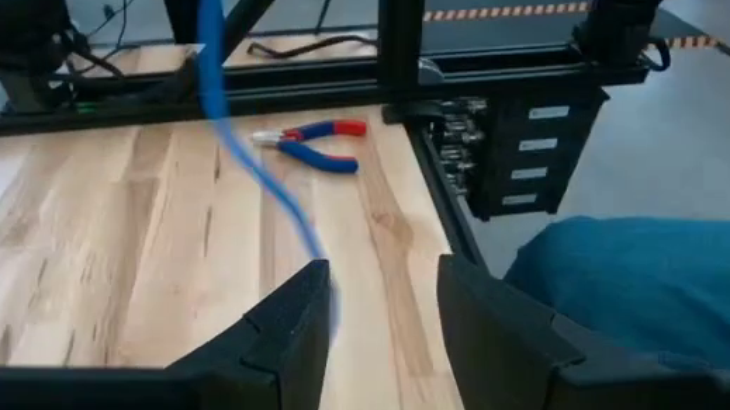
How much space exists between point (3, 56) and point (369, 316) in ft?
1.271

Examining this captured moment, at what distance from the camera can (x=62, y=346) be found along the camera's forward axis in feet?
0.899

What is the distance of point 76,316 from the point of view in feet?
0.948

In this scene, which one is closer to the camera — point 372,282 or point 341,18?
point 372,282

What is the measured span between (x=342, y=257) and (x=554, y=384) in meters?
0.274

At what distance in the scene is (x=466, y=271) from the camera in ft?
0.305

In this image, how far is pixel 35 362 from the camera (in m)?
0.265

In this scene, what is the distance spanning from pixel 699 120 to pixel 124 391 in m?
2.182

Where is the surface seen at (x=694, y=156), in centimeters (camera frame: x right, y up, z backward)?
(112.8, 16.7, -159.4)

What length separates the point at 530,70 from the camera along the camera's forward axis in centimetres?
49.2

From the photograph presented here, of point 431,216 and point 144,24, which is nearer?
point 431,216

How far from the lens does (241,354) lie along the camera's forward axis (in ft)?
0.196

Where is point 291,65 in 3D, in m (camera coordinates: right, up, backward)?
(-0.082, 0.156, -0.501)

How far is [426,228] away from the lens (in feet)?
1.158

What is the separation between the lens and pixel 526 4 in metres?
2.400

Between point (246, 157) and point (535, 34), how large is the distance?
2.088 meters

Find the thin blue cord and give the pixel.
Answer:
(262, 177)

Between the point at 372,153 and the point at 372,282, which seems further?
the point at 372,153
